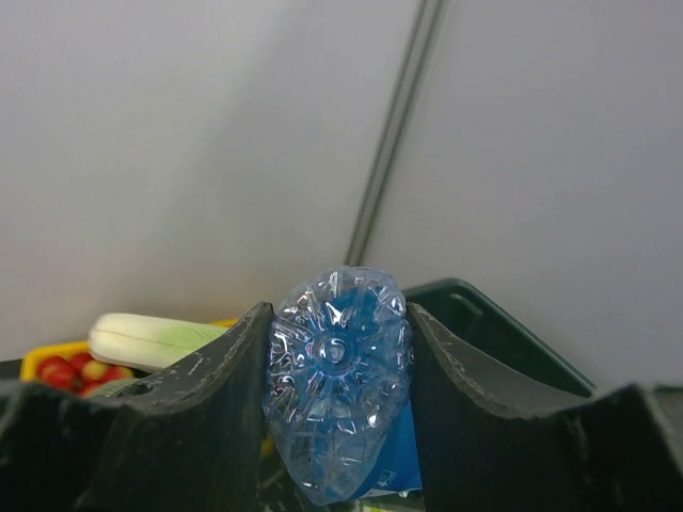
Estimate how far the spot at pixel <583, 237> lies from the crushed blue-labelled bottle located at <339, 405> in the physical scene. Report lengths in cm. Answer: about 36.3 cm
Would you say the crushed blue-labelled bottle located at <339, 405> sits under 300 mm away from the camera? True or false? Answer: true
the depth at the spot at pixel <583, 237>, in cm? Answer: about 40.0 cm
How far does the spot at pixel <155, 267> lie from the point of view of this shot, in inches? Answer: about 24.9 in
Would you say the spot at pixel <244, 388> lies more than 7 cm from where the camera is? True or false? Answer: true
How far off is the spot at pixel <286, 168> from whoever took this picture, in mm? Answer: about 618 mm
